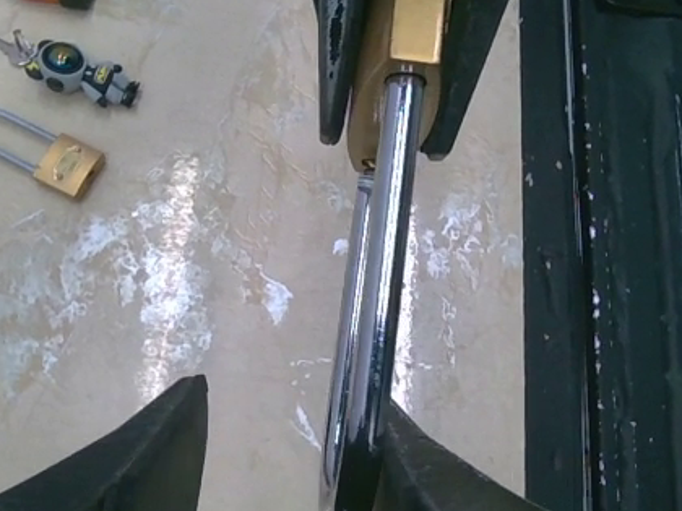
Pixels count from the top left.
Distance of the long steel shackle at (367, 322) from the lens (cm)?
Maybe 10.7 cm.
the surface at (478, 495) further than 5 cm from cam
Yes
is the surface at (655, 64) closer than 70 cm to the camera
Yes
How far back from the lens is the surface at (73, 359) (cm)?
Looks like 31.2 cm.
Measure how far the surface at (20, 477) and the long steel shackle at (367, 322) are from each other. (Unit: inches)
It's about 10.2 in.
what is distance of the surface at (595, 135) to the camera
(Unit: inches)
It's about 15.9 in away.
